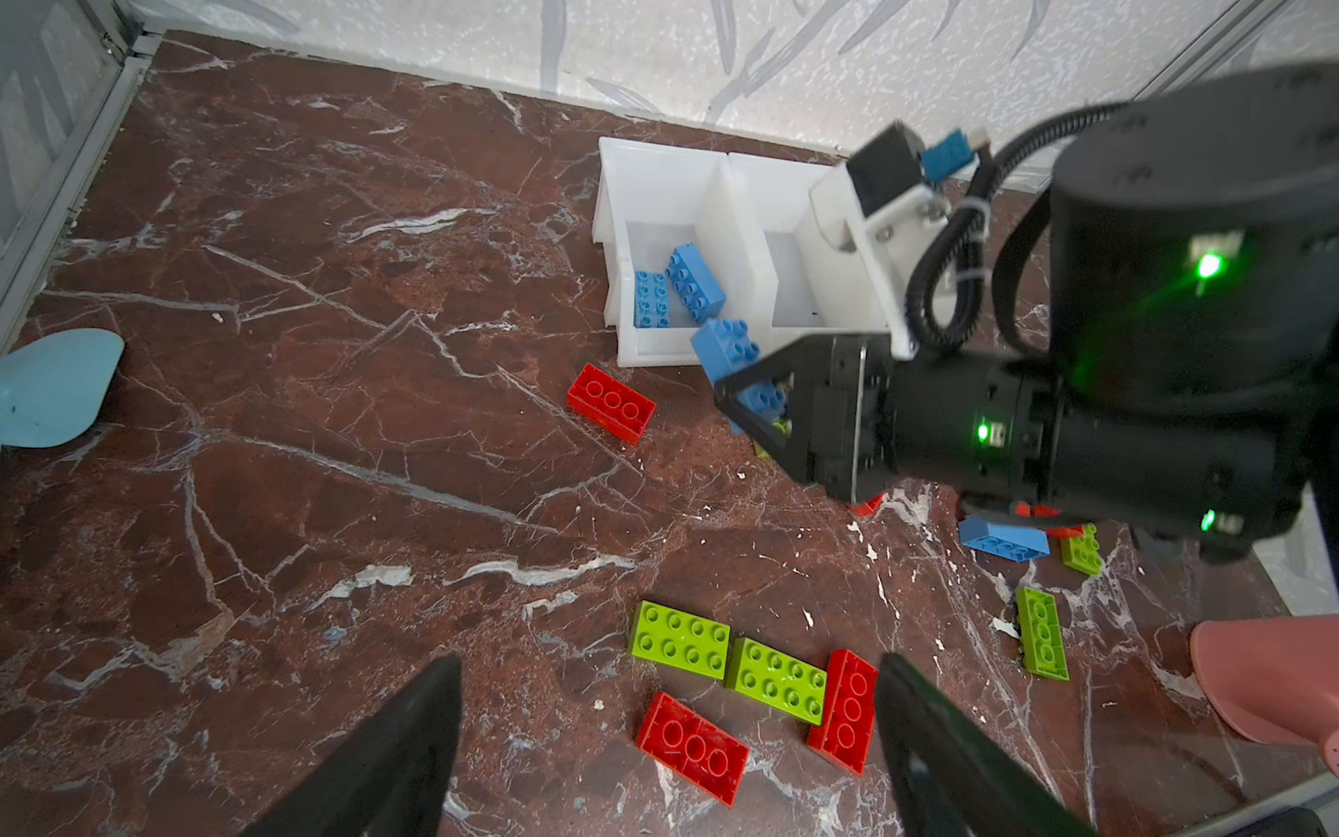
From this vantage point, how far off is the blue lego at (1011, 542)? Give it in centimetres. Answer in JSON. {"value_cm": 40.4}
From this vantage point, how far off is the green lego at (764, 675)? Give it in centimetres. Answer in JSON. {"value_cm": 31.5}
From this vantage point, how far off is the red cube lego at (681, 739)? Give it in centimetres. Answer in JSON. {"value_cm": 28.3}
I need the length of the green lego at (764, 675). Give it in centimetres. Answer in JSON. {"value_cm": 6.9}
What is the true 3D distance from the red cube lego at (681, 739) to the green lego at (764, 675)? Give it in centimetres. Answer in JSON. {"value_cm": 6.9}
